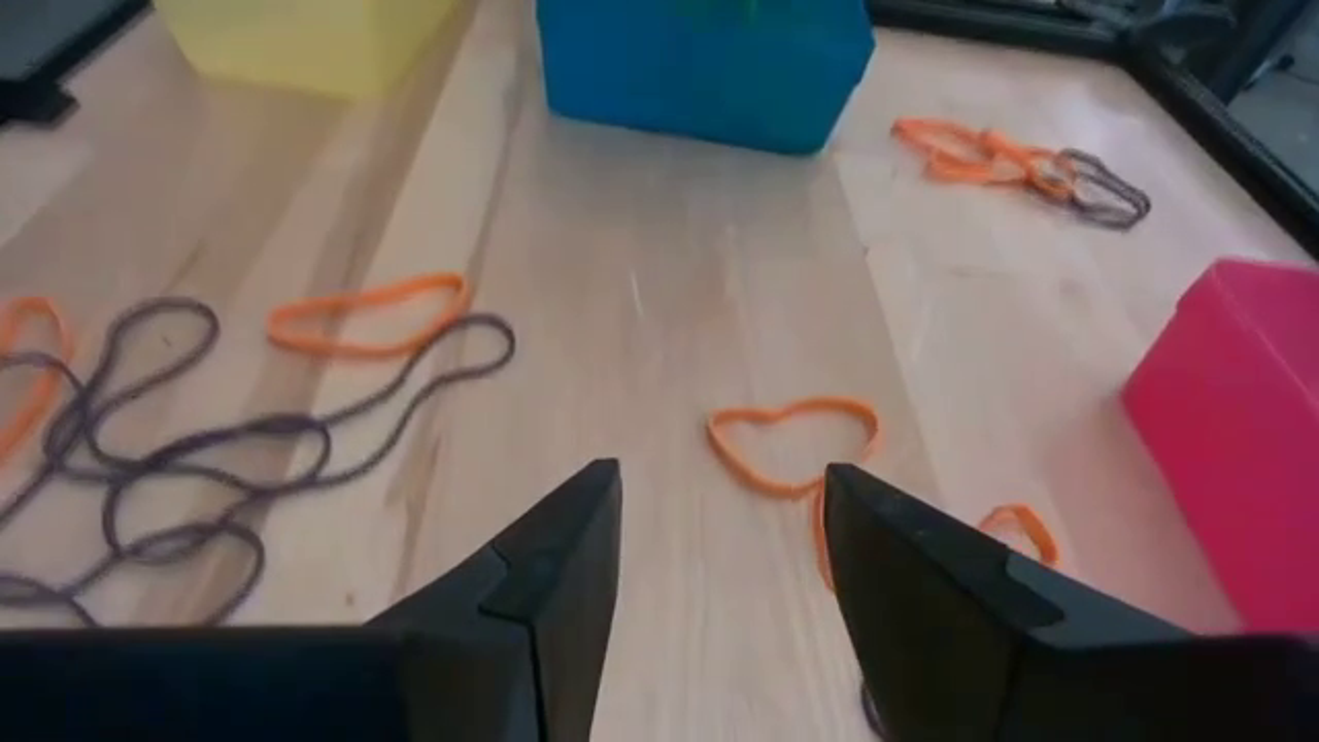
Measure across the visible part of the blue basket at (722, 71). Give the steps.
Actual span ~ 17.1 cm
Edge pixels: (545, 77), (860, 77)
Span in the image = 860 - 545 = 315 px
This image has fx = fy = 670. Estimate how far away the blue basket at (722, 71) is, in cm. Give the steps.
Depth = focal length * actual span / span in the image = 670 * 17.1 / 315 = 36.4 cm
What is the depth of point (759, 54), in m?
0.349
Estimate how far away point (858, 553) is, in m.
0.091
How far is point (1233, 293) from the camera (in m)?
0.271
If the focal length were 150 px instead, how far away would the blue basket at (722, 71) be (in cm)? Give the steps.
Depth = focal length * actual span / span in the image = 150 * 17.1 / 315 = 8.1 cm
